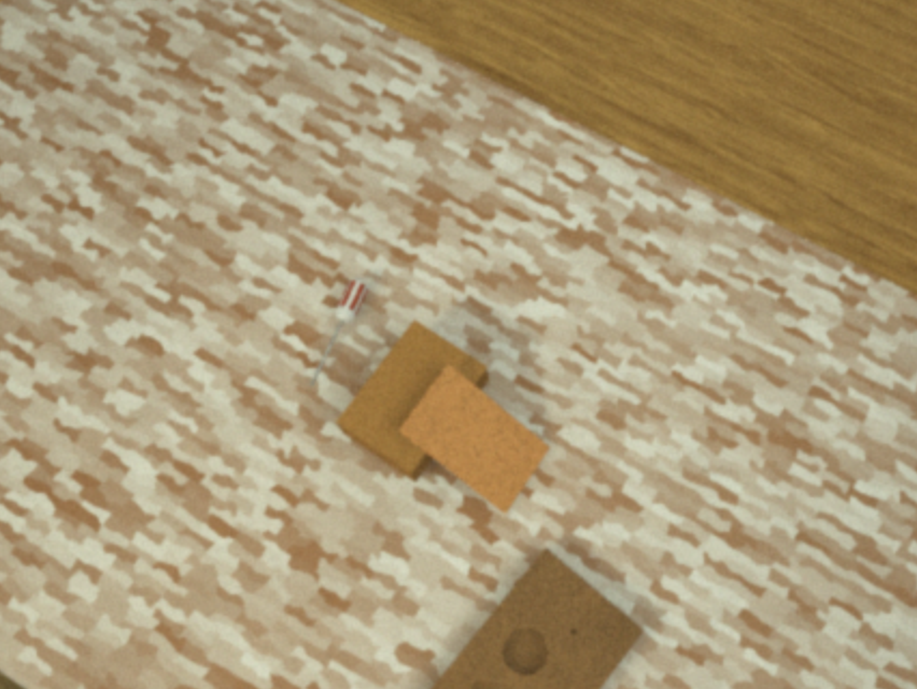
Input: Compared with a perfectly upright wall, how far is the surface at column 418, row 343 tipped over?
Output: 90 degrees
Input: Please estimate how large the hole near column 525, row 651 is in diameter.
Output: 3.6 cm
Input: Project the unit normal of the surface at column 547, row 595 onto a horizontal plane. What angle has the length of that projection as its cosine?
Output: 90 degrees
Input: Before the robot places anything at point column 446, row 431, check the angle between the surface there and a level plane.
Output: 28 degrees
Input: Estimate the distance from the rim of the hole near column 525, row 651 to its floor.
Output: 0.8 cm
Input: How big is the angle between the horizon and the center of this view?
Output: 70 degrees
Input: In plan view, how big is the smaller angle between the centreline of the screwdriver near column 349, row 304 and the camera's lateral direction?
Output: 68 degrees
